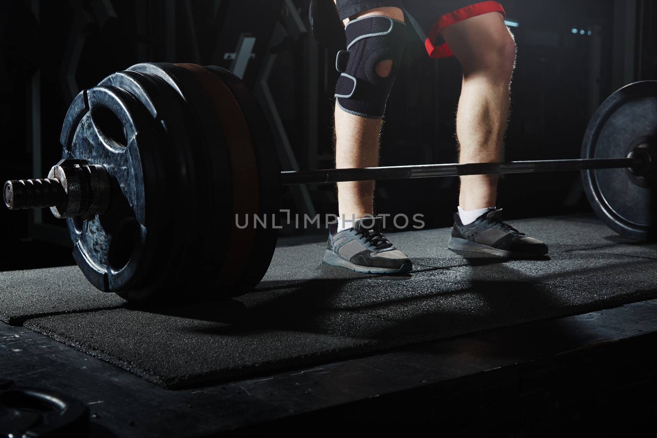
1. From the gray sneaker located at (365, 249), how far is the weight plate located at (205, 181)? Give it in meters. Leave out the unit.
0.64
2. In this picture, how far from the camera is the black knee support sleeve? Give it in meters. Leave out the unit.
2.67
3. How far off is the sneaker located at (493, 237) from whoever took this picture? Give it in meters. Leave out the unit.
2.85
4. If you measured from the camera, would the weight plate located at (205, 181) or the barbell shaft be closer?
weight plate
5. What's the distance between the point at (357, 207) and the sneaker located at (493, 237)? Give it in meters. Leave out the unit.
0.40
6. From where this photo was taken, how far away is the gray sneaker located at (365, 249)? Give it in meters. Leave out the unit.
2.63
